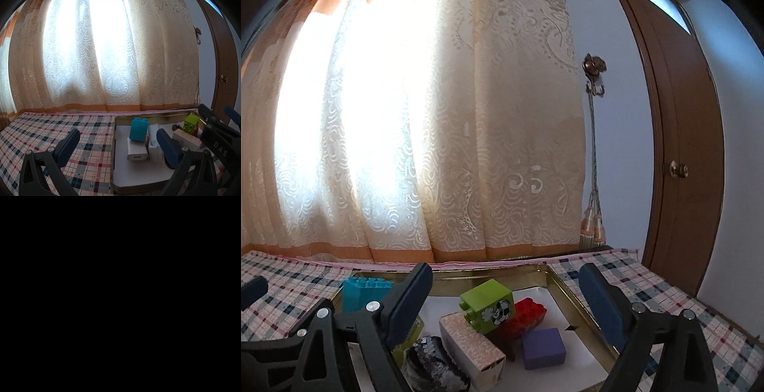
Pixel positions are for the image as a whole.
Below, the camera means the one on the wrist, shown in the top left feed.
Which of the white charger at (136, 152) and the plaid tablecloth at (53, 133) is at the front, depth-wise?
The white charger.

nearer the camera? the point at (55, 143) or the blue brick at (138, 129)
The blue brick at (138, 129).

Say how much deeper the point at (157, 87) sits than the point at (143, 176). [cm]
Roughly 22.0 cm.

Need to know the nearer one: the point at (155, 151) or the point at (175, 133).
The point at (155, 151).

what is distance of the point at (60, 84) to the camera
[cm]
Roughly 35.9 cm.

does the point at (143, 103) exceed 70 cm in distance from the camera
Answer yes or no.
No.

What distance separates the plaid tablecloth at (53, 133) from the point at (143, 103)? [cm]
Roughly 37.8 cm.

